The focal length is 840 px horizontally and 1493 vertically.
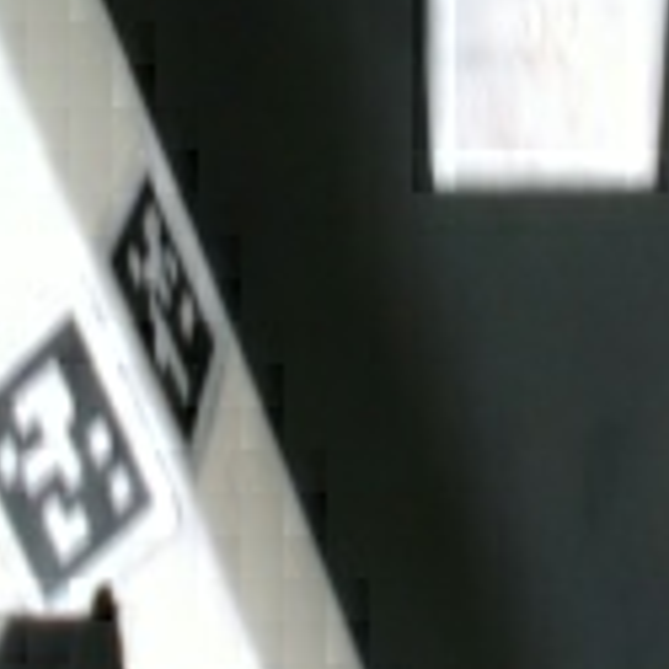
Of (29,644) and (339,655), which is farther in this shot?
(339,655)

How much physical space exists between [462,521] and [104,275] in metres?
0.074

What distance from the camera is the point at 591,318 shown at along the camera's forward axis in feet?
0.492

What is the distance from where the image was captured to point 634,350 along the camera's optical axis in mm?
151

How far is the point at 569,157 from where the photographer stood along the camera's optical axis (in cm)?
11.0

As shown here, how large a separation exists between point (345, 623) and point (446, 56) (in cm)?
8.1

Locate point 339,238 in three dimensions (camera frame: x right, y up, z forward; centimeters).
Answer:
(0.1, 1.0, 15.0)

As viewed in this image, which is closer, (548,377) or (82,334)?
(82,334)

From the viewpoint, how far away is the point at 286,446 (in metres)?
0.161

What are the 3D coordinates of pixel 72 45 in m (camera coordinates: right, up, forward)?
(-0.039, 0.024, 0.128)

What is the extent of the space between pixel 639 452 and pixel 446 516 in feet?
0.122

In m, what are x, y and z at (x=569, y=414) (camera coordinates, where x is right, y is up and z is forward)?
(0.044, -0.009, 0.155)

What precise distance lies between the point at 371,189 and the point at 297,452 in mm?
33

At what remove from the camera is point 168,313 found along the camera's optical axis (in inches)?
5.33

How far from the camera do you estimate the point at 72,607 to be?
0.132m

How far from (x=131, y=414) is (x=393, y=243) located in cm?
4.8

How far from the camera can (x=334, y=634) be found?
0.529 ft

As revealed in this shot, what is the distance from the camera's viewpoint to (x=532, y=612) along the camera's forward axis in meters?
0.166

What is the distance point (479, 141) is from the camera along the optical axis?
0.111 m

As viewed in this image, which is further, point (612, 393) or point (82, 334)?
point (612, 393)

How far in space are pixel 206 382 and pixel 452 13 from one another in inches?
2.21

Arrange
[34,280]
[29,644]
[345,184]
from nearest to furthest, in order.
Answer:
[29,644]
[34,280]
[345,184]

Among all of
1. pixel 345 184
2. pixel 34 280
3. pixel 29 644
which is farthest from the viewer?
pixel 345 184
